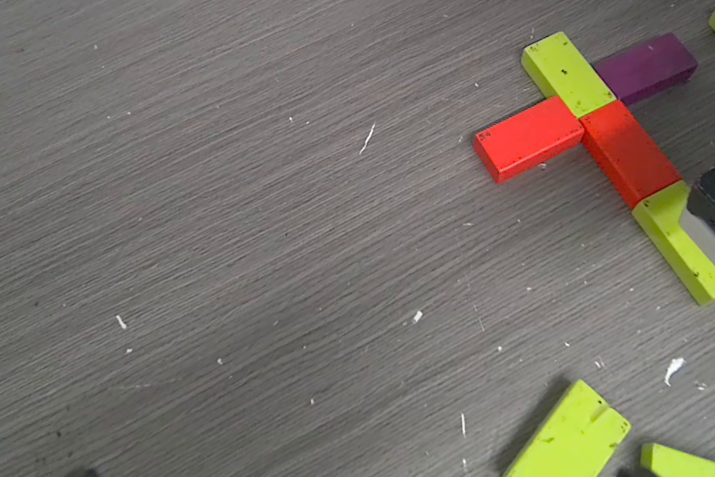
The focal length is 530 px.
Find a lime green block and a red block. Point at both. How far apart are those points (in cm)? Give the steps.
Lime green block: at (569, 73), depth ≈ 33.5 cm
Red block: at (628, 155), depth ≈ 30.7 cm
Difference across the image ≈ 5.6 cm
Depth difference = 33.5 - 30.7 = 2.8 cm
Distance = sqrt(difference across the image^2 + depth difference^2) = sqrt(5.6^2 + 2.8^2) = 6.3 cm
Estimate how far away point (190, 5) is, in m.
0.43
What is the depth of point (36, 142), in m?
0.39
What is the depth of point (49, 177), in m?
0.37
